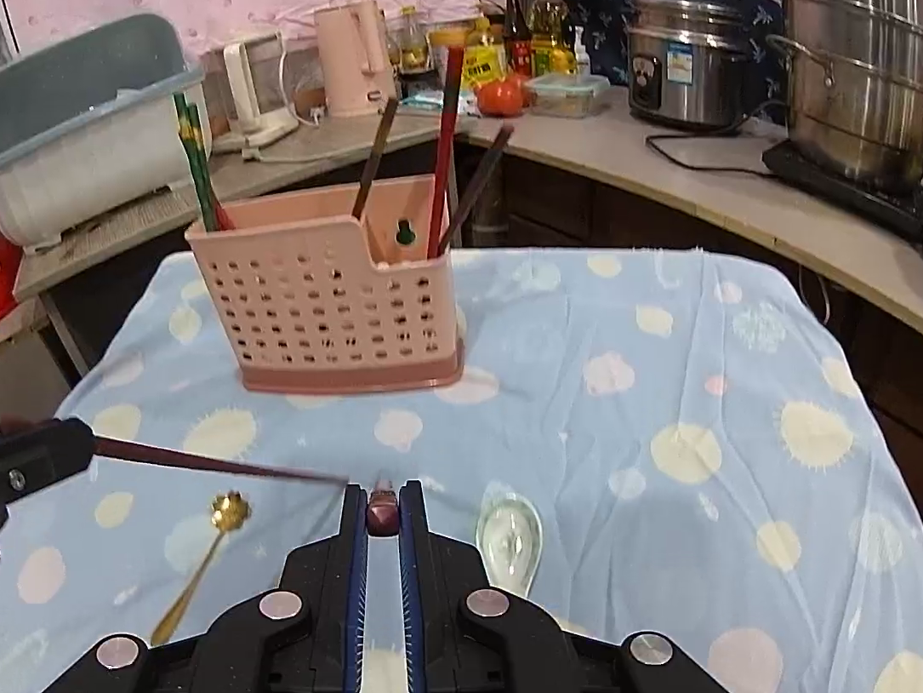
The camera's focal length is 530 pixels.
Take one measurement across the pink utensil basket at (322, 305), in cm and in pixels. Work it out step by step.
True size ~ 16.0 cm
Edge pixels: (311, 190), (336, 393)
Apparent size = sqrt((336 - 311)**2 + (393 - 190)**2) = 205 px
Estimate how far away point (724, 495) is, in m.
0.272
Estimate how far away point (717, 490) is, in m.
0.276
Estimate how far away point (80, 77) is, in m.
0.735
